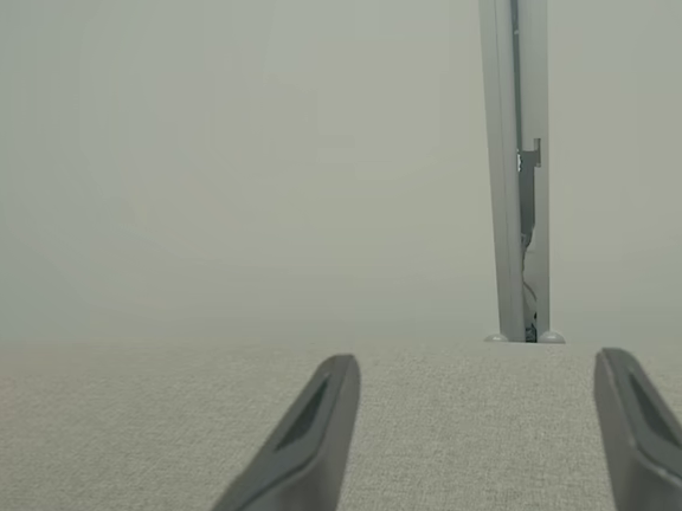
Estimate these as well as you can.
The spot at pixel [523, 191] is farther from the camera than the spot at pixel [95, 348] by 102 mm.
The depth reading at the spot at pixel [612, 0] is 607 mm.
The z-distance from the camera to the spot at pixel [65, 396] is 491 mm.
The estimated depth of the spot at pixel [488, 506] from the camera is 274 mm.
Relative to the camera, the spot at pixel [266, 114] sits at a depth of 796 mm.
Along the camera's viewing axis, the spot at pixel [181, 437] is 395 mm out.
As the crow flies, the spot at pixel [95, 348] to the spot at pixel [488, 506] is 454 mm.
